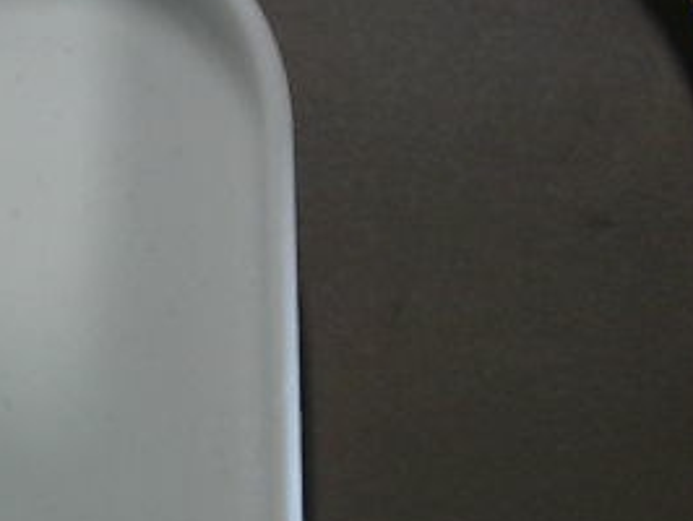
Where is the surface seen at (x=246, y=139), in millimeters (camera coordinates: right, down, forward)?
(-15, -19, 184)

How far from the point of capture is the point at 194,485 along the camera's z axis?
185 mm

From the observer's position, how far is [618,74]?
7.44 inches

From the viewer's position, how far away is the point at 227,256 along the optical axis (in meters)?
0.185

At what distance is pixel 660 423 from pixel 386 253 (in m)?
0.047

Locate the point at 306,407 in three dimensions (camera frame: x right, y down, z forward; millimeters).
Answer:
(-6, 23, 190)

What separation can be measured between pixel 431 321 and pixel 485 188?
2.2cm

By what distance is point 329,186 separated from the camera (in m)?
0.190

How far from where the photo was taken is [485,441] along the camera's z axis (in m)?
0.190

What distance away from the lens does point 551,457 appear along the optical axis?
190 mm

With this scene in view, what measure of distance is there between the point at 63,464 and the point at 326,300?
48 millimetres

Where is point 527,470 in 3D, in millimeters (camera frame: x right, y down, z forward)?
(27, 31, 190)

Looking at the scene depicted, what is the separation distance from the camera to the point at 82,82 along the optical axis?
18.8 cm

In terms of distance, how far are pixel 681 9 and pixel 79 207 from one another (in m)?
0.097

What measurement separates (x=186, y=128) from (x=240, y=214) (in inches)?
0.64

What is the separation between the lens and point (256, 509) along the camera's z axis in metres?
0.183

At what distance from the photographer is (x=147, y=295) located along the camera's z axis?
0.612ft

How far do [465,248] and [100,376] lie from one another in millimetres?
60
